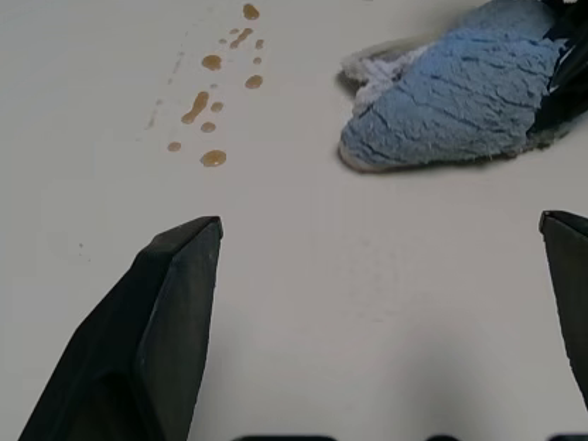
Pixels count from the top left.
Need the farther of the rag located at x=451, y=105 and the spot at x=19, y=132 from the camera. spot at x=19, y=132
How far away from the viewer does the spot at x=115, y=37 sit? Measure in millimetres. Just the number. 314
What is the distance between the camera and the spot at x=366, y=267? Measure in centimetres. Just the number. 20.2
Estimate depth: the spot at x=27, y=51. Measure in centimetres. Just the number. 30.7
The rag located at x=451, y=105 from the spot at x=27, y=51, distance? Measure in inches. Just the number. 8.9
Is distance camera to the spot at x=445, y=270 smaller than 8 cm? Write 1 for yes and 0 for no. 0
